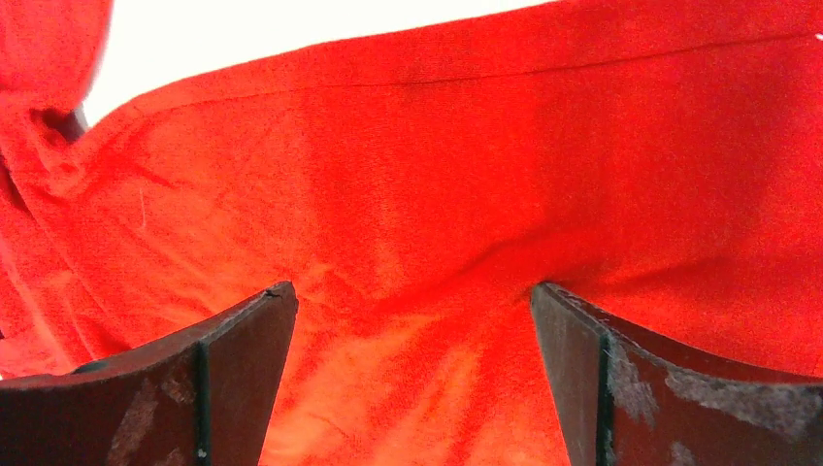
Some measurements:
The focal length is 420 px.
<question>How far left/right must the TCP travel to sit in line with the cloth seen at (437, 193)? A rough figure will do. Spell it out.</question>
<answer>one centimetre to the right</answer>
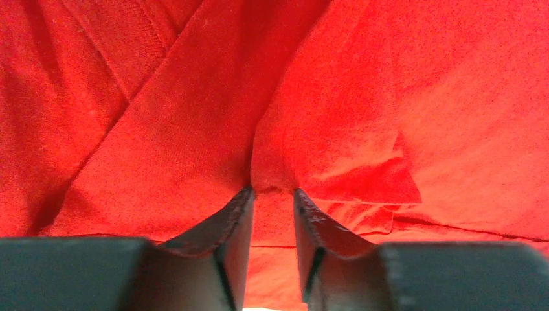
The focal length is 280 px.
<question>How far left/right must the TCP travel to sit in line with the red cloth seen at (389, 98)? A rough figure will do. Spell it out.</question>
<answer>six centimetres to the right</answer>
